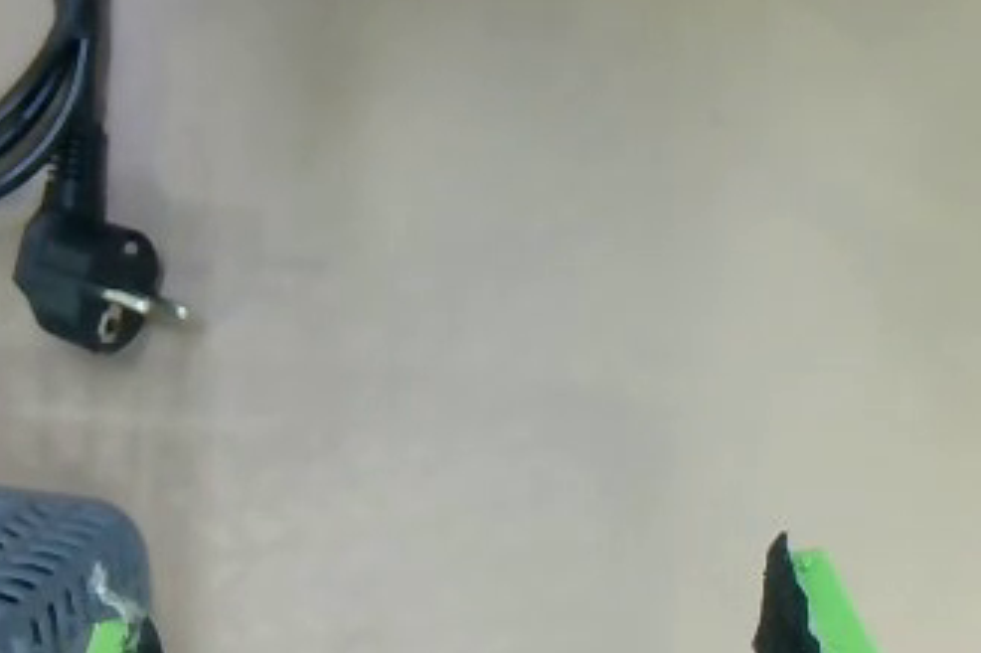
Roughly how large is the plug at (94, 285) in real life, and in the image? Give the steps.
Physical span ≈ 4.4 cm
Edge pixels: (57, 209), (123, 343)
Apparent span = √((123 - 57)² + (343 - 209)²) = 149 px
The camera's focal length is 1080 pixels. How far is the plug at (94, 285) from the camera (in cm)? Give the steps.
Distance = focal length × physical span / apparent span = 1080 × 4.4 / 149 = 31.9 cm
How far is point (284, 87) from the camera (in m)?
0.313
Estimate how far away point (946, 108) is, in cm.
31.0
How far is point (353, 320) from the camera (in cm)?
32.2
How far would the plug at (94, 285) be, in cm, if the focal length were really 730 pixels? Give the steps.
Distance = focal length × physical span / apparent span = 730 × 4.4 / 149 = 21.6 cm
